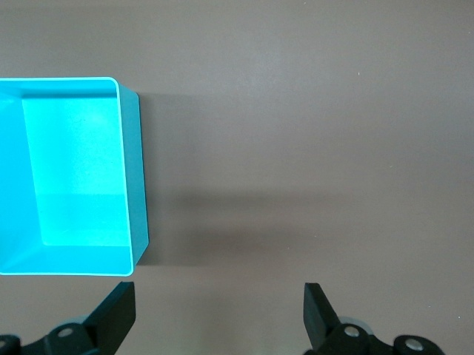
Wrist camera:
To point right at the bin at (x=130, y=177), I need to shift 171 millimetres to the left and 39 millimetres up.
Measured along the approach axis, the fingertips are short of the bin at (x=130, y=177) by 316 millimetres.
